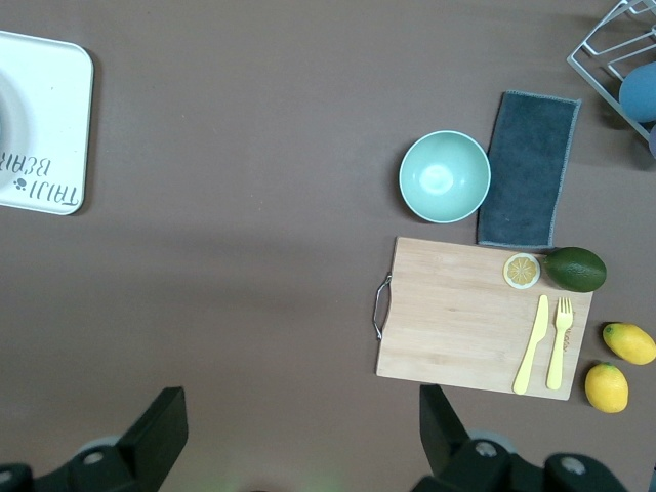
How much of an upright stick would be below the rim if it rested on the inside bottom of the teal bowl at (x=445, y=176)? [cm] 3.1
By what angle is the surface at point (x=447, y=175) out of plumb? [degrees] 79
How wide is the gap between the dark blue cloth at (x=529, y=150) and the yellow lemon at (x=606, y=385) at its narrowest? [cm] 20.5
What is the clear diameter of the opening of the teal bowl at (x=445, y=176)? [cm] 12.2
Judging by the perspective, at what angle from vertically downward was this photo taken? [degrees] 8
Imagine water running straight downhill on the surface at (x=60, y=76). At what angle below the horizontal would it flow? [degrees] 1
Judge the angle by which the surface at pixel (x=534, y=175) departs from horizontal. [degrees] 1
